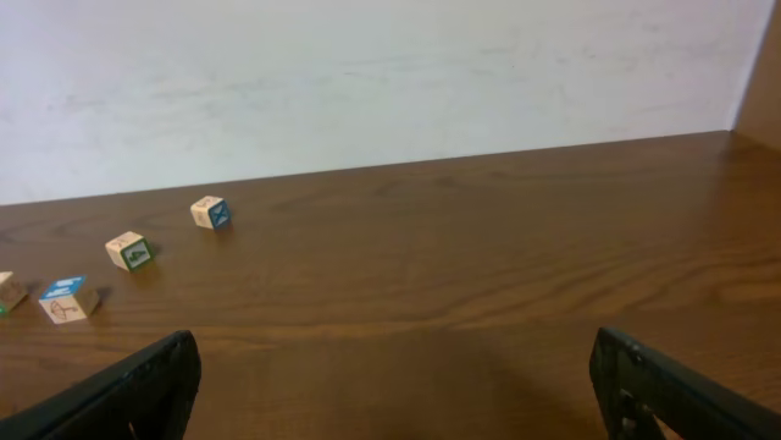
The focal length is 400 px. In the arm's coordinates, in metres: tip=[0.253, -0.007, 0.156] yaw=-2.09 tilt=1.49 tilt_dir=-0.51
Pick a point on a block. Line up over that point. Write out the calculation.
Block: at (68, 300)
Where the gripper would land: below the image
Gap right in the image ~ -0.312 m
Gap up in the image ~ 0.212 m
Image right, in the arm's axes = (cos(yaw), sin(yaw)) = (cos(-2.09), sin(-2.09)) = (-0.496, -0.868)
Image up, in the arm's axes = (-sin(yaw), cos(yaw)) = (0.868, -0.496)
Move = gap right * image right + gap up * image up = -0.312 * (-0.496, -0.868) + 0.212 * (0.868, -0.496) = (0.339, 0.166) m
New position = tip + move = (0.253, -0.007) + (0.339, 0.166) = (0.592, 0.159) m
Distance to move = sqrt(0.339**2 + 0.166**2) = 0.377 m
Lined up before moving (within 0.02 m)? 0.377 >= 0.02, so no
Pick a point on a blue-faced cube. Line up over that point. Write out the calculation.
Blue-faced cube: at (210, 209)
Where the gripper would land: below the image
Gap right in the image ~ -0.234 m
Gap up in the image ~ 0.361 m
Image right, in the arm's axes = (cos(yaw), sin(yaw)) = (cos(-2.09), sin(-2.09)) = (-0.496, -0.868)
Image up, in the arm's axes = (-sin(yaw), cos(yaw)) = (0.868, -0.496)
Move = gap right * image right + gap up * image up = -0.234 * (-0.496, -0.868) + 0.361 * (0.868, -0.496) = (0.429, 0.024) m
New position = tip + move = (0.253, -0.007) + (0.429, 0.024) = (0.682, 0.017) m
Distance to move = sqrt(0.429**2 + 0.024**2) = 0.430 m
Lined up before moving (within 0.02 m)? 0.430 >= 0.02, so no
